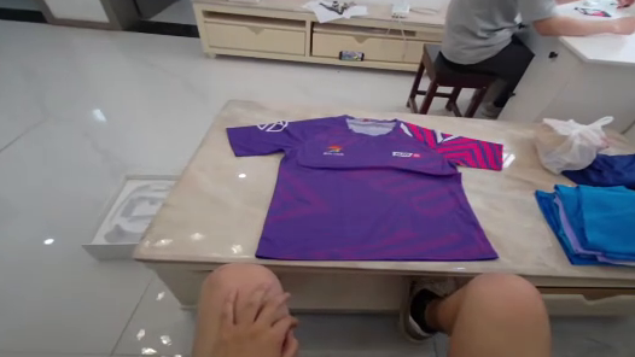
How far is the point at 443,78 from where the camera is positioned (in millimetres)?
1627

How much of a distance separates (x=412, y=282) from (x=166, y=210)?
2.048 ft

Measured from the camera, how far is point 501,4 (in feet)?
4.14

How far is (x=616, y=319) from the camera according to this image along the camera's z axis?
114.3 cm

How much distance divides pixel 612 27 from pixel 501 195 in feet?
3.23

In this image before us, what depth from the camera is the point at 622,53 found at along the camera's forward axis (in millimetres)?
1140

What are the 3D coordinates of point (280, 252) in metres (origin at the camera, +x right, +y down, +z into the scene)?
(-0.068, 0.191, 0.773)

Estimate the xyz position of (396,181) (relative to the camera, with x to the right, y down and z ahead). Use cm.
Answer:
(20.3, 0.8, 92.9)

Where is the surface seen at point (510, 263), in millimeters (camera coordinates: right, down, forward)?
(400, 235, 752)

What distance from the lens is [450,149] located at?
3.438 feet

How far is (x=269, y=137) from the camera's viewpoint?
1060 mm

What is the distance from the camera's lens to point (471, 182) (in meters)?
0.98

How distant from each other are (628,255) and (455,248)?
0.35 metres

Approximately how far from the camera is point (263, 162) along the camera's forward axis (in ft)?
3.18

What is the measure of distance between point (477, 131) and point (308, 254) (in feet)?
2.46

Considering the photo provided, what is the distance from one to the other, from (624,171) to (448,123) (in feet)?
1.71

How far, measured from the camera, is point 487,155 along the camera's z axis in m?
1.04
